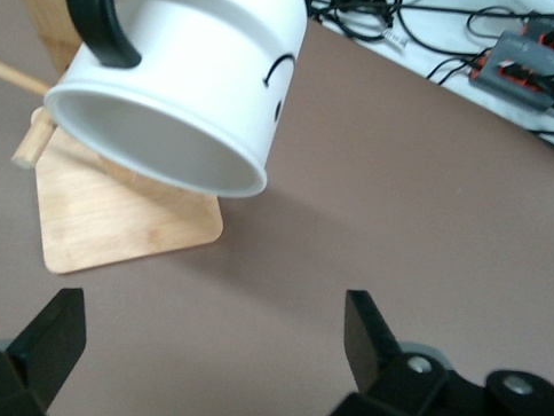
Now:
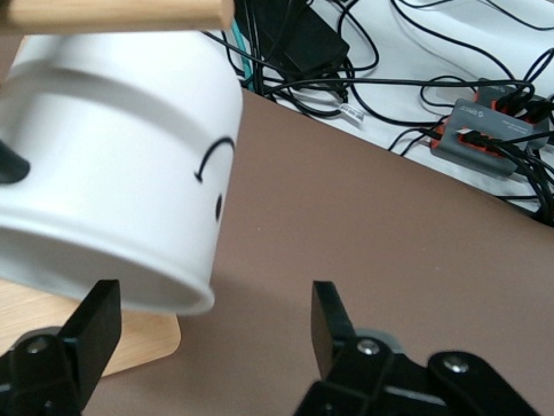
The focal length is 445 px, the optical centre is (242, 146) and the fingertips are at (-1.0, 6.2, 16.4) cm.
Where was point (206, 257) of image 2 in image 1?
[264, 148]
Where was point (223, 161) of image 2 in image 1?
[285, 72]
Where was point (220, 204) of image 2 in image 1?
[279, 108]
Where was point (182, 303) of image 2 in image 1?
[240, 184]
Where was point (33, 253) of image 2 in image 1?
[132, 128]
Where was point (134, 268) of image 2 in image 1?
[211, 145]
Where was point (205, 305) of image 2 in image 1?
[258, 187]
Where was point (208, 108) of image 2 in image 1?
[282, 21]
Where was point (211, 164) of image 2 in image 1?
[275, 73]
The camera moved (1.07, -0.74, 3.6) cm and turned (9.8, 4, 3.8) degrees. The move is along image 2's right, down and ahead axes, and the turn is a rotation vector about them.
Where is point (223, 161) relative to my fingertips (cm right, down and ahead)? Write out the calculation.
In image 1: (285, 72)
Lens distortion: small
Corrected for the turn = (285, 72) rotated by (-9.8, -4, -3.8) degrees = (251, 147)
Parallax in x = 251 - 223 = 28 px
Pixels from centre = 251 - 242 = 9 px
Depth = (focal length · move right - pixels from centre · move ahead) / parallax = (445 · 1.07 - 9 · 3.6) / 28 = (476.15 - 32.4) / 28 = 443.75 / 28 = 15.8 cm
Right of the camera = (x - centre x) · depth / focal length = (223 - 242) · 15.8 / 445 = -0.7 cm
Down from the camera = (y - centre y) · depth / focal length = (161 - 146) · 15.8 / 445 = 0.5 cm
From the fingertips = (right, down, depth) - fingertips = (-0.7, 0.5, 15.8) - (-1.0, 6.2, 16.4) = (0.3, -5.7, -0.6) cm
Between the fingers? no
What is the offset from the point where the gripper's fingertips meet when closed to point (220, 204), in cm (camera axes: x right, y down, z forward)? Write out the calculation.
In image 1: (279, 108)
Lens distortion: small
Corrected for the turn = (279, 108) rotated by (-9.8, -4, -3.8) degrees = (248, 183)
Parallax in x = 248 - 220 = 28 px
Pixels from centre = 248 - 242 = 6 px
Depth = (focal length · move right - pixels from centre · move ahead) / parallax = (445 · 1.07 - 6 · 3.6) / 28 = (476.15 - 21.6) / 28 = 454.55 / 28 = 16.2 cm
Right of the camera = (x - centre x) · depth / focal length = (220 - 242) · 16.2 / 445 = -0.8 cm
Down from the camera = (y - centre y) · depth / focal length = (204 - 146) · 16.2 / 445 = 2.1 cm
From the fingertips = (right, down, depth) - fingertips = (-0.8, 2.1, 16.2) - (-1.0, 6.2, 16.4) = (0.2, -4.1, -0.2) cm
Between the fingers? no
